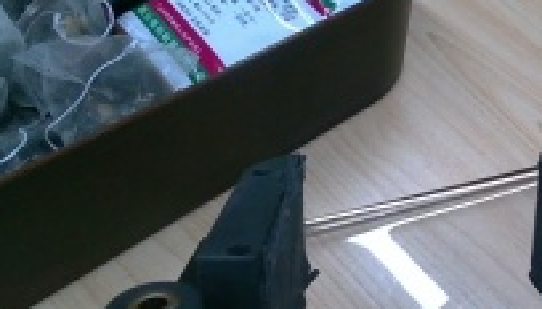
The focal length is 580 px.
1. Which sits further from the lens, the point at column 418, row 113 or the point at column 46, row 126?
The point at column 418, row 113 sits farther back.
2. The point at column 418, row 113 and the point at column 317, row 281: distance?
Roughly 9.5cm in a straight line.
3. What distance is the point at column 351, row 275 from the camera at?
21.6cm or so.
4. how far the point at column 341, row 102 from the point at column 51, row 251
Just about 12.3cm.
